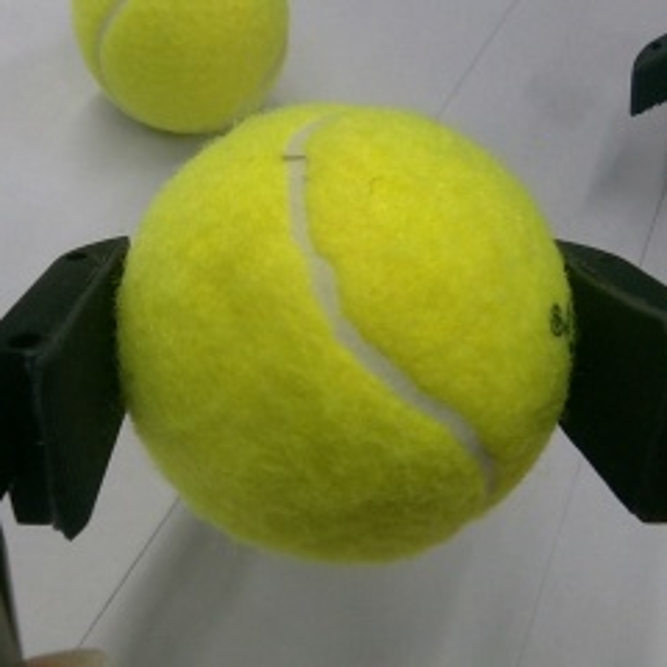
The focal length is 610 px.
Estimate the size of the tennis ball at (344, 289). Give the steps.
Physical size ≈ 6.4 cm
Endpoints: (344, 106), (344, 560)
Size in pixels = 560 - 106 = 454 px
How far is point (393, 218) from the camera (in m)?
0.075
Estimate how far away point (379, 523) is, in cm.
8.0
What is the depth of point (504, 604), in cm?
15.3
